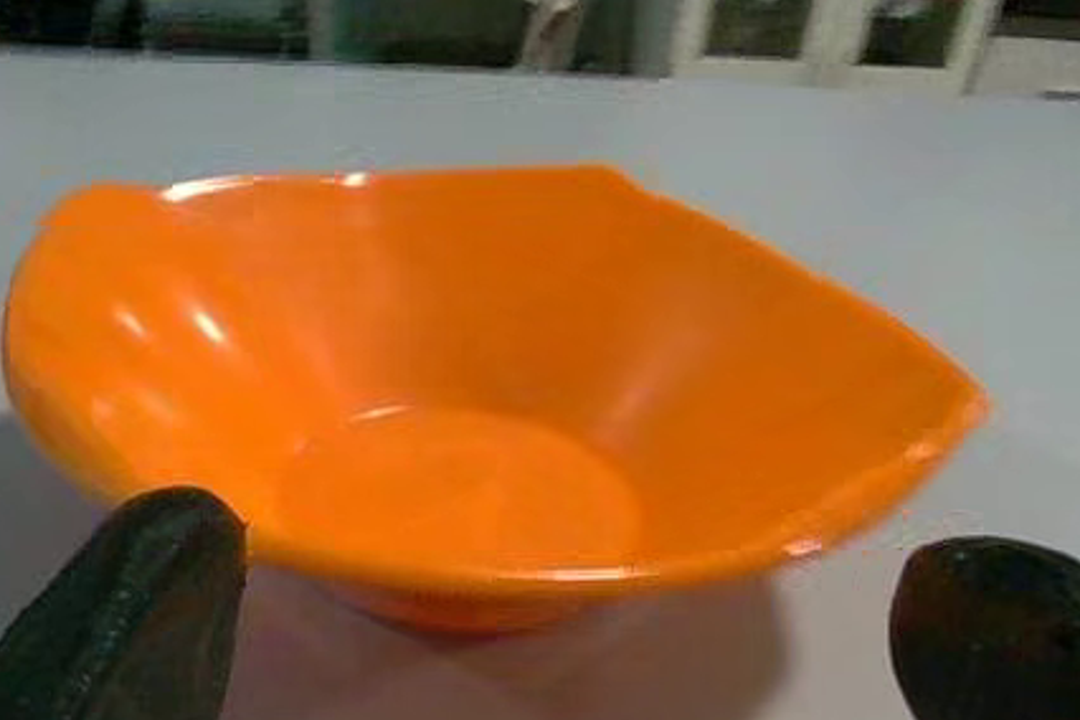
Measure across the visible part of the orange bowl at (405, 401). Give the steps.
True span ≈ 17.5 cm
Edge pixels: (20, 412), (975, 387)
Span in the image = sqrt((975 - 20)^2 + (412 - 387)^2) = 955 px
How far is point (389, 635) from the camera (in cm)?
19.8
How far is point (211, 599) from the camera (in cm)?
8.9
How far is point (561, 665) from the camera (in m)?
0.19
